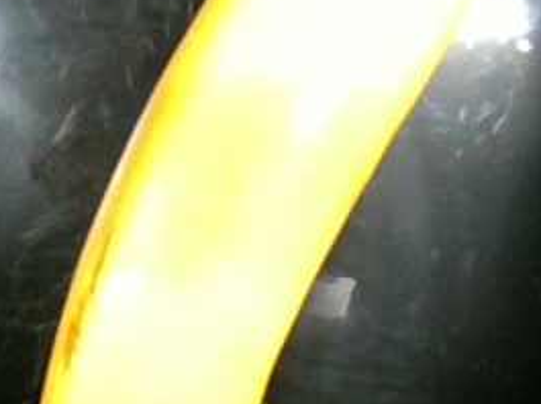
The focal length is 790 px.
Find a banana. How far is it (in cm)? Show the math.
Pixel: (248, 225)
Endpoints: (116, 166), (331, 250)
Apparent size = sqrt((331 - 116)^2 + (250 - 166)^2) = 231 px
Physical size: about 3.5 cm
Distance from the camera = focal length * physical size / apparent size = 790 * 3.5 / 231 = 12.0 cm
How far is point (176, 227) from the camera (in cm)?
11.5
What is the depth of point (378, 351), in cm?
15.4
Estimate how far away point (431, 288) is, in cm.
15.3
